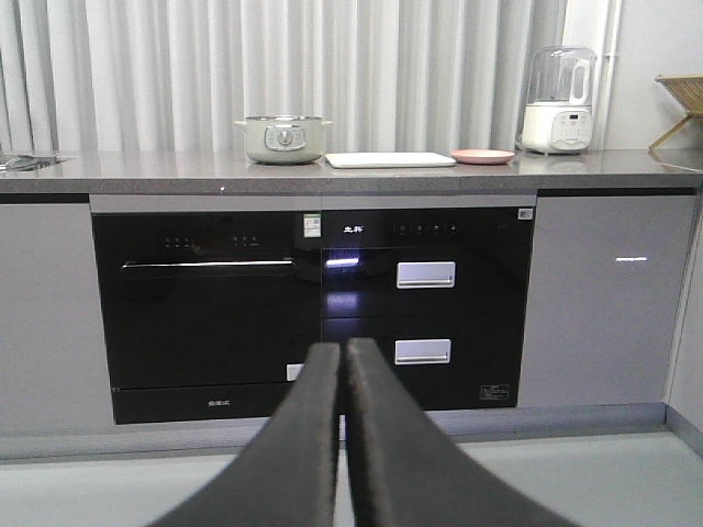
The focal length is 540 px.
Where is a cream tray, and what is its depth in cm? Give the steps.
Location: (390, 159)
Edge pixels: (326, 160), (456, 160)
Size in pixels = 456 - 326 = 130 px
True size ≈ 39.0 cm
Distance = focal length × true size / size in pixels = 540 × 39.0 / 130 = 162.0 cm
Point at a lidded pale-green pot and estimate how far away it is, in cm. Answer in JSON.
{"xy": [283, 138], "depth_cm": 157.1}
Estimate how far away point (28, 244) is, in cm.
138.5
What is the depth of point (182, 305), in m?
1.465
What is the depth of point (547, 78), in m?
1.930
